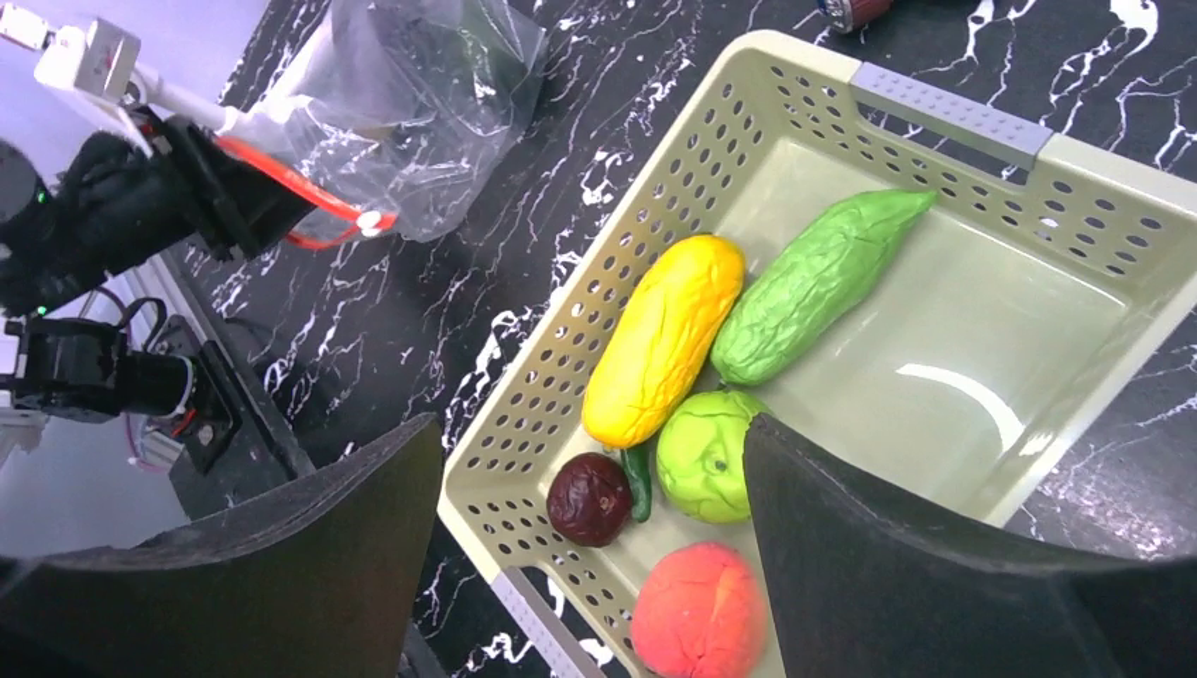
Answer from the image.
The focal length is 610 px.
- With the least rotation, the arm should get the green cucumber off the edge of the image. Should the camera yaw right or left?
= left
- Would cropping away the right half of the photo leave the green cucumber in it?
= no
